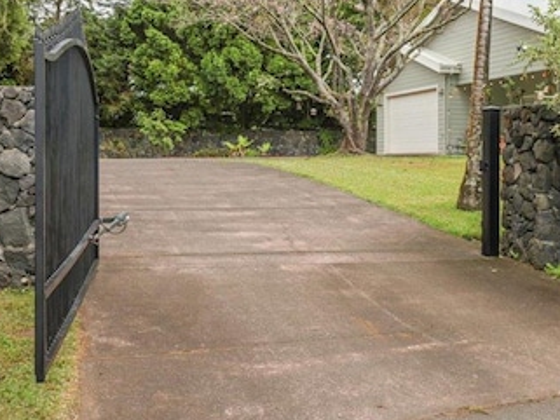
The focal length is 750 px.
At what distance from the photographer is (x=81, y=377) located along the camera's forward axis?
4147mm

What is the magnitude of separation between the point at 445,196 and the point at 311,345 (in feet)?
23.7

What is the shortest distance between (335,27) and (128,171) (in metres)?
8.79

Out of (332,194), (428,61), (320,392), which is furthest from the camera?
(428,61)

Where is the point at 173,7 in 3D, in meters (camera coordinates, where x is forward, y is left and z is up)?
(25.15, 3.56, 6.81)

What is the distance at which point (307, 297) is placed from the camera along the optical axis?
5.83m

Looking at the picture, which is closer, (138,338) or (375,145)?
(138,338)

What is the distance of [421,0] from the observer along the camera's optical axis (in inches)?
795

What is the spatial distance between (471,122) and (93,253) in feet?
18.1

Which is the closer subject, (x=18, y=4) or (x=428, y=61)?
(x=18, y=4)

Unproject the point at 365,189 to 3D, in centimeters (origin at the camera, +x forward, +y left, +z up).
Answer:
(1221, -141, 35)

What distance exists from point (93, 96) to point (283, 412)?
3.74 m

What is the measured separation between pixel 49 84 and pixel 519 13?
16351 mm

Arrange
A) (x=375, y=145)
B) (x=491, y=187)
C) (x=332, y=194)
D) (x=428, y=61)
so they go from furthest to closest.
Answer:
(x=375, y=145) > (x=428, y=61) > (x=332, y=194) > (x=491, y=187)

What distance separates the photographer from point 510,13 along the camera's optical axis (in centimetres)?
1800

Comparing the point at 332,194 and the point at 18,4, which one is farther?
the point at 18,4

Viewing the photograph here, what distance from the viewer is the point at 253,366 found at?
433 cm

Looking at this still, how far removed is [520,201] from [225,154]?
19.3 m

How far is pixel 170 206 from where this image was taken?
10312mm

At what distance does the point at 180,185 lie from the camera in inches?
505

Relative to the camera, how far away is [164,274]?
657 cm

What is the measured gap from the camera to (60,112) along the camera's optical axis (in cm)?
440

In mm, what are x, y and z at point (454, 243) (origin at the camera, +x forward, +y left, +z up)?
(7968, -1878, -355)
